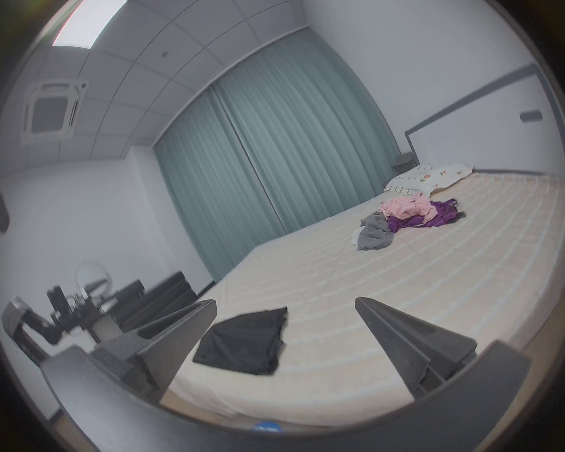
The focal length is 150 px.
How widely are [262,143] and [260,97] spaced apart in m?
0.629

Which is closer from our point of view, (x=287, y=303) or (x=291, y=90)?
(x=287, y=303)

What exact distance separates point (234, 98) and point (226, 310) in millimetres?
2364

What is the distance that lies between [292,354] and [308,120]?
197.8cm

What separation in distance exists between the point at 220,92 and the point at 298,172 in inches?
65.40

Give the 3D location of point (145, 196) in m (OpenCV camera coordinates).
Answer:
(-2.184, -0.473, 1.905)

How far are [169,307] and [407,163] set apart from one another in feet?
11.181

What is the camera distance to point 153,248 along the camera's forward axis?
6.578ft

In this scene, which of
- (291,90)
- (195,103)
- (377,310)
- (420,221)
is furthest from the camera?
(195,103)

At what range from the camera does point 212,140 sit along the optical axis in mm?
1866

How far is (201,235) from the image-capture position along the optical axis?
2.337 metres

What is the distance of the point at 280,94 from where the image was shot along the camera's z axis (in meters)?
1.507

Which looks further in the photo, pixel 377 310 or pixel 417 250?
pixel 417 250

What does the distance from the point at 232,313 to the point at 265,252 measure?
0.766m

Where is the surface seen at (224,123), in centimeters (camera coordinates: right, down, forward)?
(-77.6, -139.0, 175.8)

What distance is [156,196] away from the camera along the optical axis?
6.775 ft

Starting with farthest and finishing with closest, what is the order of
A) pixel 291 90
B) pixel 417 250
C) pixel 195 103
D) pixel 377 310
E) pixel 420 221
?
pixel 195 103
pixel 291 90
pixel 420 221
pixel 417 250
pixel 377 310

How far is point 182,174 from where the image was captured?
214.5 centimetres

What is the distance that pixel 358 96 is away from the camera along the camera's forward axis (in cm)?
130.8

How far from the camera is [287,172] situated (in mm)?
1759

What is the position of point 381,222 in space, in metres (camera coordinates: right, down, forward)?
(0.415, -0.017, 0.568)

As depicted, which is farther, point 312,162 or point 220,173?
point 220,173

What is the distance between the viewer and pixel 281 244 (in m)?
1.346
